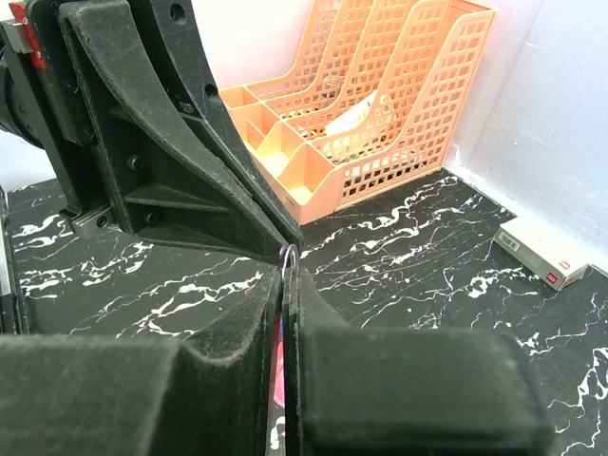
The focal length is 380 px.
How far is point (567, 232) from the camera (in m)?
0.593
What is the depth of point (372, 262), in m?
0.539
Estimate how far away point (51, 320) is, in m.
0.455
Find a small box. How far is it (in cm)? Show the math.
Location: (535, 246)
Edges: (528, 267), (555, 234)
Apparent size = √((555 − 528)² + (267 − 234)²) = 43 px
Real size ≈ 6.5 cm
Depth = focal length × real size / apparent size = 380 × 6.5 / 43 = 57.4 cm
